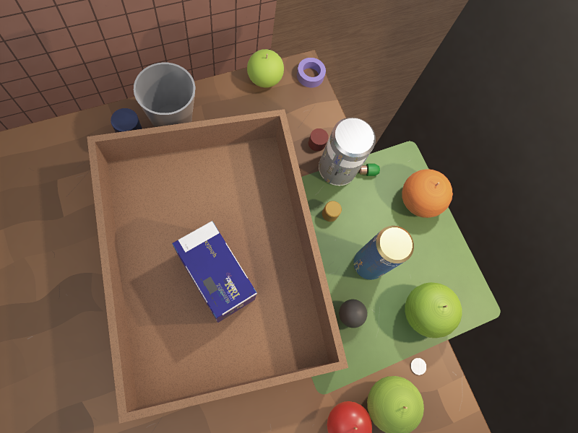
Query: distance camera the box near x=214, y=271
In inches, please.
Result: 25.7
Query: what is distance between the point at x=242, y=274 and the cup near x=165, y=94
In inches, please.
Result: 13.3
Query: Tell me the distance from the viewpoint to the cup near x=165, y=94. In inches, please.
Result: 30.6
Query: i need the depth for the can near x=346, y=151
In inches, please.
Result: 26.8
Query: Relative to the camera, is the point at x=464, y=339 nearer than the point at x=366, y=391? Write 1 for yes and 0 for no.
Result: 0
